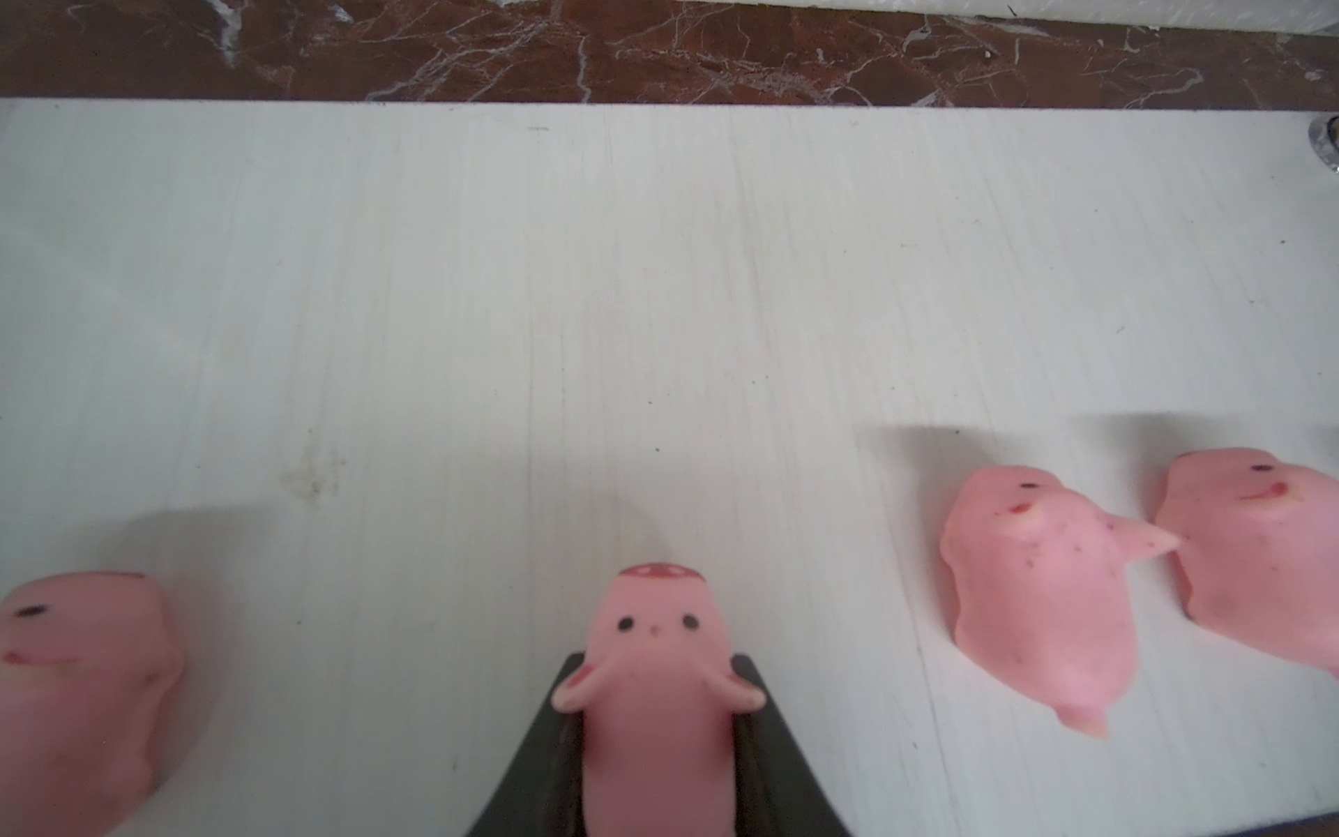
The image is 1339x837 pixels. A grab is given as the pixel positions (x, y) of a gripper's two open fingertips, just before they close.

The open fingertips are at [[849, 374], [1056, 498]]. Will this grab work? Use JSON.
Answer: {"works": false, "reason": "finger_hits_object"}

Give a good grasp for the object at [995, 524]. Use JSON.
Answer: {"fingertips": [[964, 444], [1060, 757]]}

